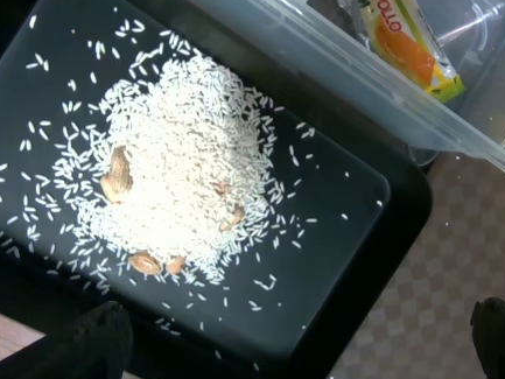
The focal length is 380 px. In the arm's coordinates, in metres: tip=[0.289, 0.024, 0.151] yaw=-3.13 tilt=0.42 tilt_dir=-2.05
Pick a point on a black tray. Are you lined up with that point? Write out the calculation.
Black tray: pixel (331, 289)
Spot straight below the gripper: (247, 217)
Offset right in the picture ≈ 0.058 m
Offset up in the picture ≈ -0.054 m
Picture right, in the arm's axes = (cos(yaw), sin(yaw)) = (cos(-3.13), sin(-3.13)) = (-1.000, -0.012)
Picture up, in the arm's axes = (-sin(yaw), cos(yaw)) = (0.012, -1.000)
Move = offset right * picture right + offset up * picture up = 0.058 * (-1.000, -0.012) + (-0.054) * (0.012, -1.000) = (-0.059, 0.053) m
Target = tip + move = (0.289, 0.024) + (-0.059, 0.053) = (0.230, 0.077) m
Length of the move = sqrt((-0.059)^2 + 0.053^2) = 0.079 m
Lined up (within 0.02 m)? 0.079 >= 0.02, so no
